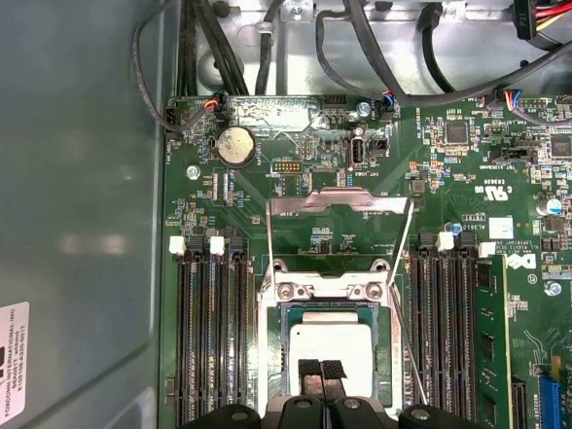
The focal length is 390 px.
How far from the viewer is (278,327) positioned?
205mm

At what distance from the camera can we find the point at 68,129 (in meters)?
0.128

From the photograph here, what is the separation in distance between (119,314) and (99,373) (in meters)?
0.025

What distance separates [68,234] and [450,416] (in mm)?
127

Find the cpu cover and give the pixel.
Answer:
(341,203)

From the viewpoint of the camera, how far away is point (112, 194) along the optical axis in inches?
6.30

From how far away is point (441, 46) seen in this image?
0.752ft

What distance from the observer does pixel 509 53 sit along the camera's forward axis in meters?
0.229

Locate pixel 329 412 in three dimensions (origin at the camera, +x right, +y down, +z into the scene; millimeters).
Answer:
(12, 57, 109)

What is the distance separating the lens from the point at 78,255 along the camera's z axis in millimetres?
134

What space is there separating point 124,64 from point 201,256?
96 mm

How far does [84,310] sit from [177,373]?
83 millimetres

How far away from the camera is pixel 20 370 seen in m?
0.105

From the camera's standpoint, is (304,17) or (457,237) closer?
(457,237)

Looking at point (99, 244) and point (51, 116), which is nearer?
point (51, 116)

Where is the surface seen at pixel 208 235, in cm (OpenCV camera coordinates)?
(-4.2, 1.2, 20.9)

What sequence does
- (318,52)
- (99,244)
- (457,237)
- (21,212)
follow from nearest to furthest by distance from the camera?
(21,212) → (99,244) → (457,237) → (318,52)

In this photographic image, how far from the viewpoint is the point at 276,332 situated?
20.4cm
